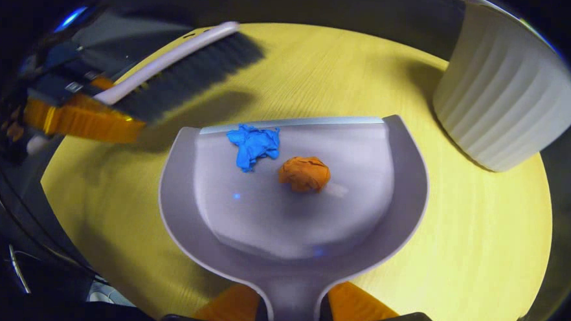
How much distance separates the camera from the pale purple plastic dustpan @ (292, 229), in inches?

5.7 in

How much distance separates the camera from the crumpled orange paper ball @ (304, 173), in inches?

5.8 in

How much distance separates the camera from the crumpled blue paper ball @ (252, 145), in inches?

6.5 in

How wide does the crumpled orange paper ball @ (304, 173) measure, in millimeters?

38 mm

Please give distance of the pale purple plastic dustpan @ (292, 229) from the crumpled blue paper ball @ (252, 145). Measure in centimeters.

8.1 cm

